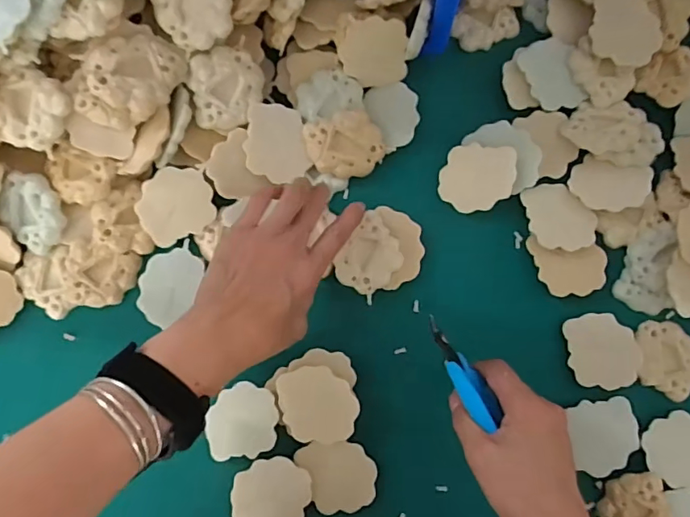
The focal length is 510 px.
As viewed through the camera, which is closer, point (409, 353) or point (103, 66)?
point (103, 66)

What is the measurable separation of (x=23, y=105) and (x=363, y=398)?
34.6 cm

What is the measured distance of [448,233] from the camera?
1.435 feet

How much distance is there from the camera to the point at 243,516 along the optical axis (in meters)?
0.41

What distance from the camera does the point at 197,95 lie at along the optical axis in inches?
16.26

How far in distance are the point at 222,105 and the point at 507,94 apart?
0.788 ft

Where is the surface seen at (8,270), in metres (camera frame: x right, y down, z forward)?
(-0.280, 0.010, 0.448)

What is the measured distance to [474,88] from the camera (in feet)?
1.46

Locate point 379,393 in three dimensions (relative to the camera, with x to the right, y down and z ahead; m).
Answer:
(0.029, 0.114, 0.431)

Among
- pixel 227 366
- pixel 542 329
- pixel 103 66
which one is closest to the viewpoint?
pixel 227 366

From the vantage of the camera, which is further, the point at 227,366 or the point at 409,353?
the point at 409,353

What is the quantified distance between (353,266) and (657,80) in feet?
1.00

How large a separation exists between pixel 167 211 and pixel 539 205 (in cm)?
31.1

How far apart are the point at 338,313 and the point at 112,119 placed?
232 mm

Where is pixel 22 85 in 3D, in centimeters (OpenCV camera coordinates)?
(-23.8, -12.9, 39.7)

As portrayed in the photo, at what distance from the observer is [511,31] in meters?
0.45

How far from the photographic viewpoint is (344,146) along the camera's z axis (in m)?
0.43

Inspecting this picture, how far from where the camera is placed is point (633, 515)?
1.282 feet

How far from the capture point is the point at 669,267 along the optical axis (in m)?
0.39

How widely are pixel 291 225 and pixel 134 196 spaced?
0.16 meters

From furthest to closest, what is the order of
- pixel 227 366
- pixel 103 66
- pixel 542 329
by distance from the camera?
pixel 542 329 > pixel 103 66 > pixel 227 366

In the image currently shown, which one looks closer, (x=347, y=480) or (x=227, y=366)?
(x=227, y=366)

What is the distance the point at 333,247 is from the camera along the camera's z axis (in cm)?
37.1
